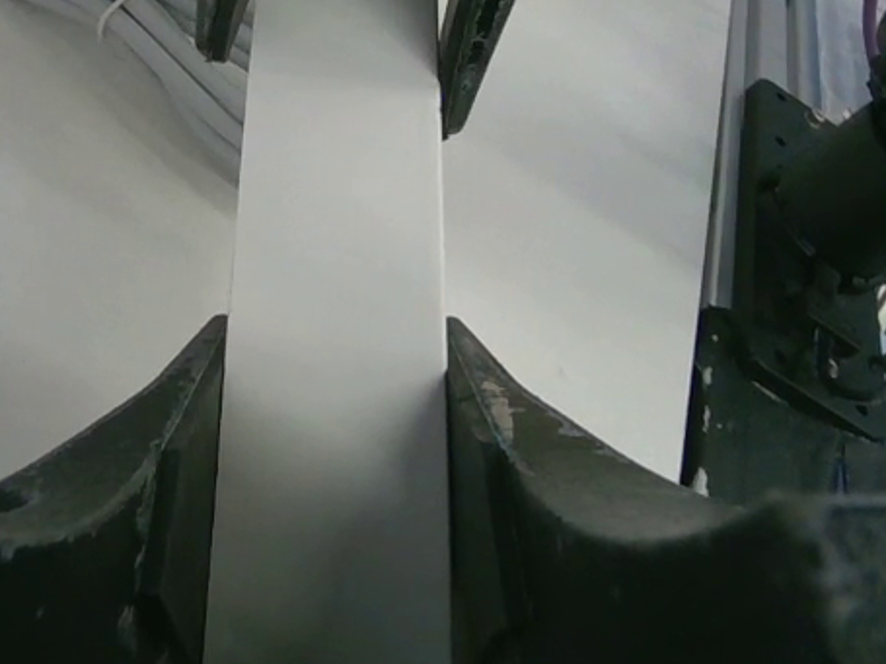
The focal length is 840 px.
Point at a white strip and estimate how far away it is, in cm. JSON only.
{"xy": [328, 620], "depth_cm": 10.2}
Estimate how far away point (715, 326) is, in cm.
33.2
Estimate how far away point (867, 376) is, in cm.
33.7
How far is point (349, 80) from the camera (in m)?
0.132
